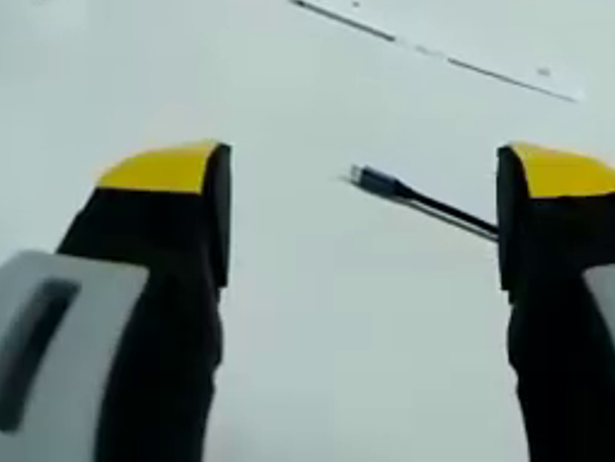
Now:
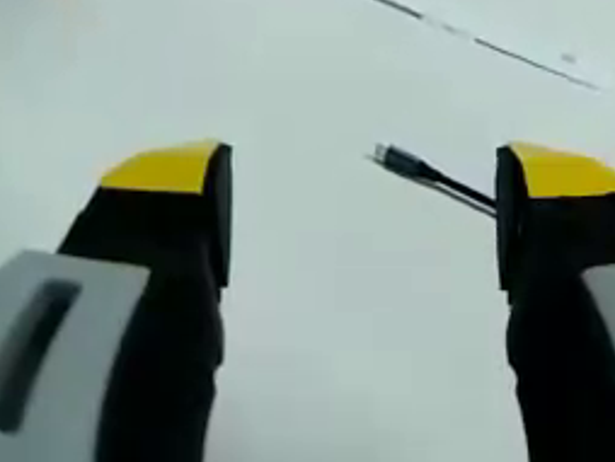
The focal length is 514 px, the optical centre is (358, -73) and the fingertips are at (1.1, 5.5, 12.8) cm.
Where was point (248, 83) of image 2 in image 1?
[224, 106]
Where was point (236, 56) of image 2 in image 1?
[211, 83]
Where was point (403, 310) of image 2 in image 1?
[385, 326]
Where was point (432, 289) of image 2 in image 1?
[413, 304]
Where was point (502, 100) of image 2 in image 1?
[476, 116]
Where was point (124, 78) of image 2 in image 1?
[102, 107]
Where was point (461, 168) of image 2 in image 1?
[436, 186]
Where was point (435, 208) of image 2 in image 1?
[414, 225]
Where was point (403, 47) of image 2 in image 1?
[376, 70]
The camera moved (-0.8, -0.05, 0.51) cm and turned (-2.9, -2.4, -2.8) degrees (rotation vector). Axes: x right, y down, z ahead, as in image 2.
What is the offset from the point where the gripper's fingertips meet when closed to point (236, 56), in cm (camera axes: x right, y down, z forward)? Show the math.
Match in image 1: (211, 83)
Lens distortion: too large to triangulate
Depth ≈ 32.1 cm
Right of the camera ≈ -8.0 cm
Down from the camera ≈ 8.5 cm
Offset = (right, down, depth) − fingertips = (-8.0, 8.5, 32.1) − (1.1, 5.5, 12.8) = (-9.1, 3.0, 19.3) cm
Is that point where the fingertips would close? no
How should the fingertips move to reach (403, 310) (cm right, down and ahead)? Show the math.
Match in image 1: (385, 326)
Lens distortion: too large to triangulate
Depth ≈ 15.4 cm
Right of the camera ≈ 1.7 cm
Down from the camera ≈ 14.6 cm
Offset = (right, down, depth) − fingertips = (1.7, 14.6, 15.4) − (1.1, 5.5, 12.8) = (0.6, 9.1, 2.6) cm
Is that point where the fingertips would close? no
